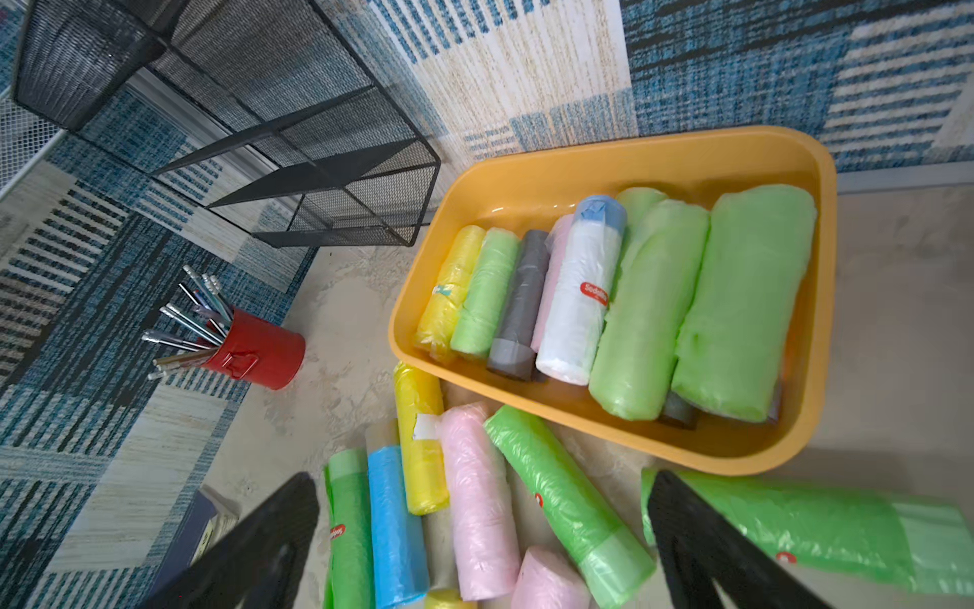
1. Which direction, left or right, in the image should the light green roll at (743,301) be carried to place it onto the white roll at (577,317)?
left
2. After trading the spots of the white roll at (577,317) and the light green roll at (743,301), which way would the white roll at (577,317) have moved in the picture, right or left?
right
